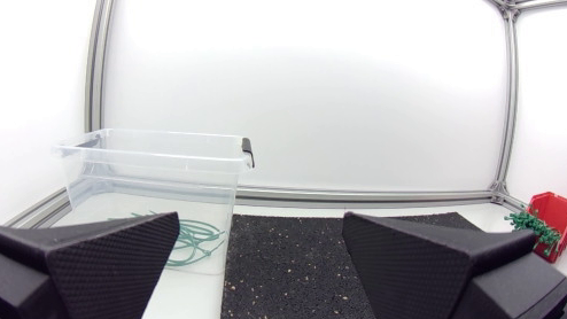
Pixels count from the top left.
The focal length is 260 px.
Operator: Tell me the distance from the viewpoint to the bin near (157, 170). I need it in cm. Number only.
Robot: 27.0
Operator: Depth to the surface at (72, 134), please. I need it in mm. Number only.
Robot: 448
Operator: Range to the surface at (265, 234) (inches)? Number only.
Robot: 17.6
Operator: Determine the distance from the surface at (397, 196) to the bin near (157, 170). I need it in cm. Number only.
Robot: 61.4
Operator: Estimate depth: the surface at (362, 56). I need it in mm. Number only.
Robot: 609
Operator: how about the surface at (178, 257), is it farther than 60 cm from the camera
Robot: no
